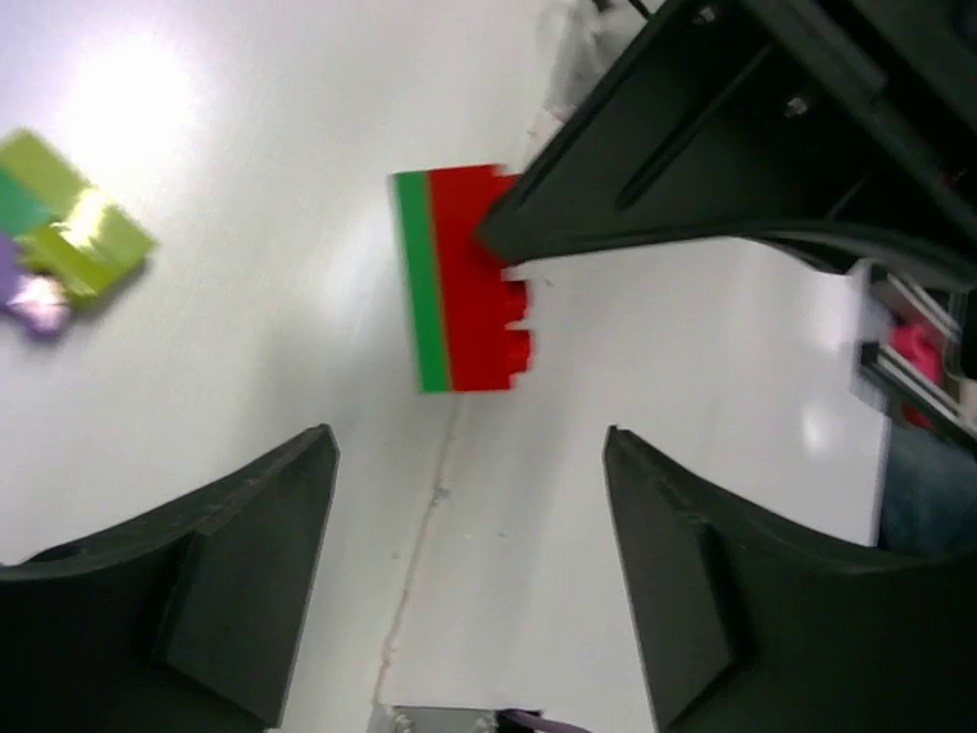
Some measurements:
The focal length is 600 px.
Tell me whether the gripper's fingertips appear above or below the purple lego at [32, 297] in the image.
below

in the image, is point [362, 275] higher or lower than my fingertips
higher

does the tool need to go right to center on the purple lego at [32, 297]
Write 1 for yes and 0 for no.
0

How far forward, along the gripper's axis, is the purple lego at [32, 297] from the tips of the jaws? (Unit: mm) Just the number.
94

